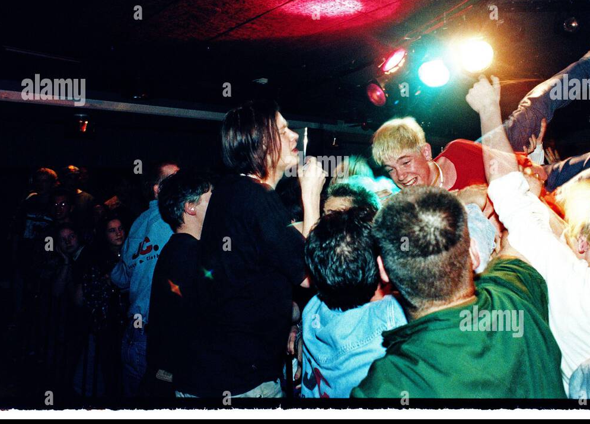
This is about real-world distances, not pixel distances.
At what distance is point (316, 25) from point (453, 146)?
1.73 m

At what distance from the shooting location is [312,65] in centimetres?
501

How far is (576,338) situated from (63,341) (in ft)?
10.8

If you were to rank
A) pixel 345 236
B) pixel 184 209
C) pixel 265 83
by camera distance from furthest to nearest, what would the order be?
pixel 265 83, pixel 184 209, pixel 345 236

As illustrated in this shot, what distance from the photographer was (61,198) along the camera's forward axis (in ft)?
14.1

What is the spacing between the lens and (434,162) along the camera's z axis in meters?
2.90

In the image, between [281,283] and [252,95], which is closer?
[281,283]

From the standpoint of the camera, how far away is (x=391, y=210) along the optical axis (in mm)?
1206

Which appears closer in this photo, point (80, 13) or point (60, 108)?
point (80, 13)

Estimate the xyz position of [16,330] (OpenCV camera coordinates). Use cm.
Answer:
(-300, 127, 495)

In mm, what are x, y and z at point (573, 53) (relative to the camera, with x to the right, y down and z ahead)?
(2882, -1642, 4336)

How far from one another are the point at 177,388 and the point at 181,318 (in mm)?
251

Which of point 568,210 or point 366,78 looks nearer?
point 568,210

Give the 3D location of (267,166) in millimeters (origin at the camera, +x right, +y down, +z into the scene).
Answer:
(-111, -187, 1811)

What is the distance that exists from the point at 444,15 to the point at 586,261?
2.20 metres

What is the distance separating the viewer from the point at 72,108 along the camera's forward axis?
622 cm

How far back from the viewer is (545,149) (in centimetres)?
446

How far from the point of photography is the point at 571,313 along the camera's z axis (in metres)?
1.39

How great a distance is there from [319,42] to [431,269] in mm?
3599

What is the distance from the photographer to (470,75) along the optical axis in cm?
315

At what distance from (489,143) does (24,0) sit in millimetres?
3375

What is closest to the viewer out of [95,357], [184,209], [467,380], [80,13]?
[467,380]

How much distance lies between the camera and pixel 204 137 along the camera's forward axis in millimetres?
8456
